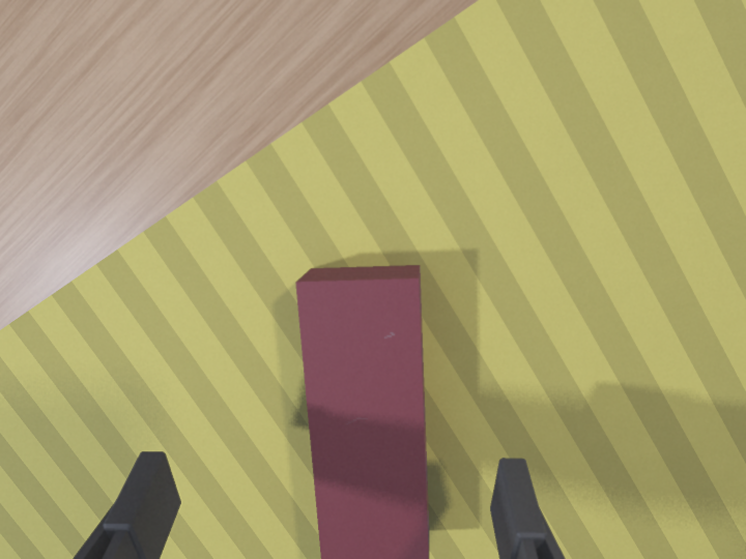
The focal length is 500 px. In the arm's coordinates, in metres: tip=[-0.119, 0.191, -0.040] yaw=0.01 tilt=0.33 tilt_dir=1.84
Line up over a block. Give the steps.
Block: at (366, 409)
Spot straight below the gripper: (342, 449)
Gap right in the picture ≈ 0.006 m
Gap up in the picture ≈ 0.010 m
Picture right, in the arm's axes = (cos(yaw), sin(yaw)) = (cos(0.01), sin(0.01)) = (1.000, 0.010)
Picture up, in the arm's axes = (-sin(yaw), cos(yaw)) = (-0.010, 1.000)
Move = gap right × picture right + gap up × picture up = 0.006 × (1.000, 0.010) + 0.010 × (-0.010, 1.000) = (0.006, 0.010) m
Target = tip + move = (-0.119, 0.191) + (0.006, 0.010) = (-0.113, 0.201) m
Length of the move = √(0.006² + 0.010²) = 0.012 m
Lined up before the move (within 0.02 m)? 0.012 < 0.02, so yes
